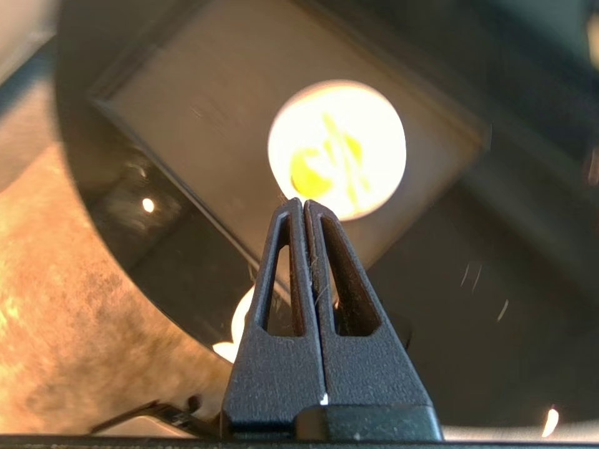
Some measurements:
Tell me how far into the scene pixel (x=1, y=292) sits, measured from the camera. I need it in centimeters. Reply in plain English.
The distance from the camera to pixel (x=1, y=292) is 91.4 cm.
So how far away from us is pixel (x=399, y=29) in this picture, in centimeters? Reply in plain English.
The z-distance from the camera to pixel (x=399, y=29) is 43.6 cm.
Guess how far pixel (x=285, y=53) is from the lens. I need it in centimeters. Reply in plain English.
The distance between the lens and pixel (x=285, y=53) is 44.5 cm.
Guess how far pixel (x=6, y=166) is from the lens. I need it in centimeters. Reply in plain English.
Pixel (x=6, y=166) has a depth from the camera of 98.1 cm.
